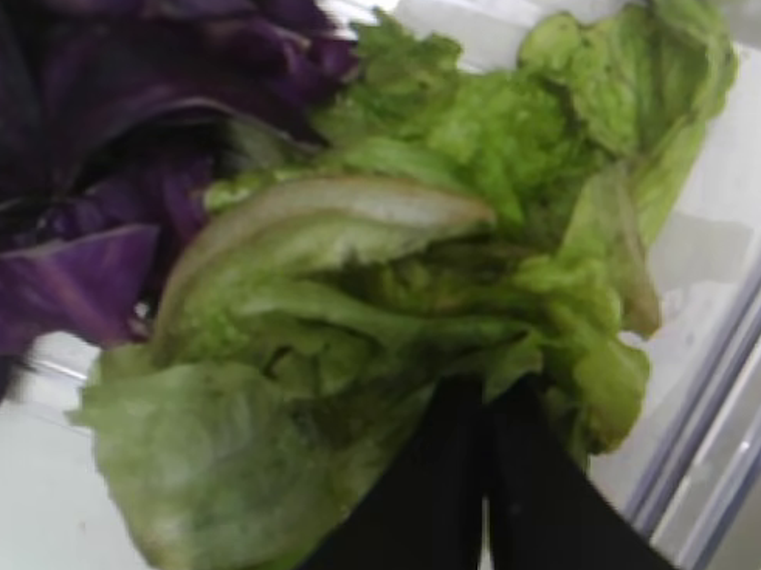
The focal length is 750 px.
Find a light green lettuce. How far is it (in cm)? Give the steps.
Location: (453, 270)
Edges: (79, 403), (700, 150)
Size in the image = √((700 - 79)² + (403 - 150)²) = 671 px
Real size ≈ 10.6 cm
Distance from the camera = focal length · real size / size in the image = 750 · 10.6 / 671 = 11.8 cm
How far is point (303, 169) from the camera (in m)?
0.112
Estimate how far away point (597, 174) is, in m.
0.114
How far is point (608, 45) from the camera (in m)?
0.128
